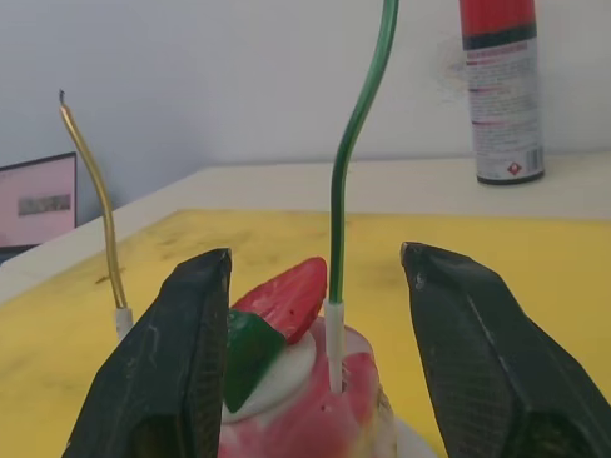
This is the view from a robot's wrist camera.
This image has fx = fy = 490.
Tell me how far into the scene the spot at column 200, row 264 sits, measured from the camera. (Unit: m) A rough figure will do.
Roughly 0.09 meters.
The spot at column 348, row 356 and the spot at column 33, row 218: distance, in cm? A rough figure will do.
About 110 centimeters apart.
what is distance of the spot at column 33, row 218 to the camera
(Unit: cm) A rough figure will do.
Roughly 105 centimeters.
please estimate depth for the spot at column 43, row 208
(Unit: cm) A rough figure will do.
It's roughly 104 centimeters from the lens.
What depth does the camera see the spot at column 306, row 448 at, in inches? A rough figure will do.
Its depth is about 5 inches.
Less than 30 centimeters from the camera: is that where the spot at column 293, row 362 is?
Yep.
